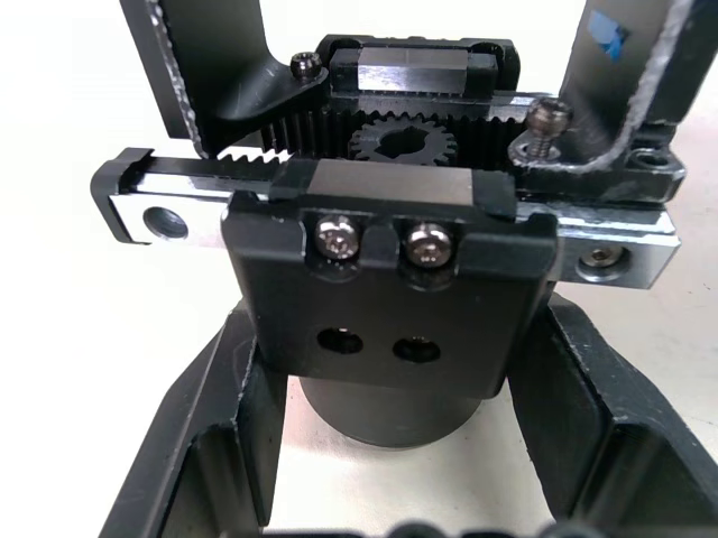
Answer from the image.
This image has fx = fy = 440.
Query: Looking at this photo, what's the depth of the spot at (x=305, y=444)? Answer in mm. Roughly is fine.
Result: approximately 100 mm
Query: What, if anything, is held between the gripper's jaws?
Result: Nothing that can be seen
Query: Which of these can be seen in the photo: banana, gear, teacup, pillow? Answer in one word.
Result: Gear
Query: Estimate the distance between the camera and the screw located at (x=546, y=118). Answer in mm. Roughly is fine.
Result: approximately 59 mm
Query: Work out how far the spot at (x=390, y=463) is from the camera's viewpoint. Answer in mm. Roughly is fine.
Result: approximately 96 mm
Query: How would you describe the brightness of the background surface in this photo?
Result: It is very bright, washed out to nearly white in places.
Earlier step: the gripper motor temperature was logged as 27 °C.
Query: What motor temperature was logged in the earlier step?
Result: The logged motor temperature was 27 °C.
